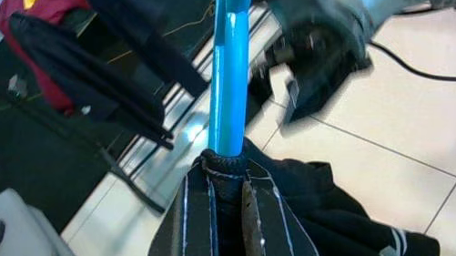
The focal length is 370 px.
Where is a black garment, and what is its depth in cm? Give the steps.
Location: (90, 82)
Endpoints: (10, 19), (164, 139)
Span in pixels = sqrt((164 - 10)^2 + (139 - 19)^2) = 195 px
Real span ≈ 59.8 cm
Depth = focal length * real span / span in pixels = 370 * 59.8 / 195 = 113.5 cm
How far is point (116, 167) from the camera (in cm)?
143.4
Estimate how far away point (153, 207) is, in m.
1.33
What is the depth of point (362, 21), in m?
0.33
